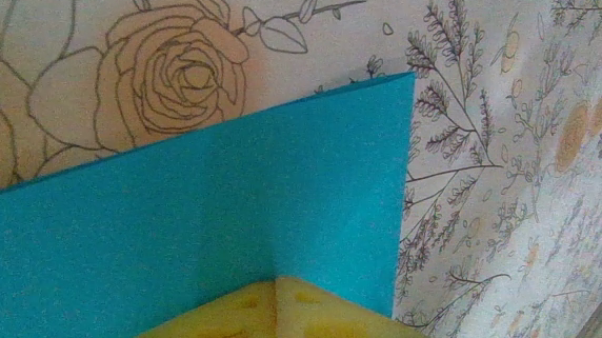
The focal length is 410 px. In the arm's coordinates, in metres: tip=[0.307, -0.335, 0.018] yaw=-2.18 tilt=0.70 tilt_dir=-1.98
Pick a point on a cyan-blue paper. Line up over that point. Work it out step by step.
Cyan-blue paper: at (53, 269)
Where the gripper would land: (272, 296)
Gap right in the image ≈ -0.042 m
Gap up in the image ≈ 0.028 m
Image right, in the arm's axes = (cos(yaw), sin(yaw)) = (cos(-2.18), sin(-2.18)) = (-0.572, -0.820)
Image up, in the arm's axes = (-sin(yaw), cos(yaw)) = (0.820, -0.572)
Move = gap right × image right + gap up × image up = -0.042 × (-0.572, -0.820) + 0.028 × (0.820, -0.572) = (0.047, 0.018) m
Target = tip + move = (0.307, -0.335) + (0.047, 0.018) = (0.354, -0.317) m
Distance to move = √(0.047² + 0.018²) = 0.050 m
Lined up before the move (within 0.02 m)? 0.050 ≥ 0.02, so no
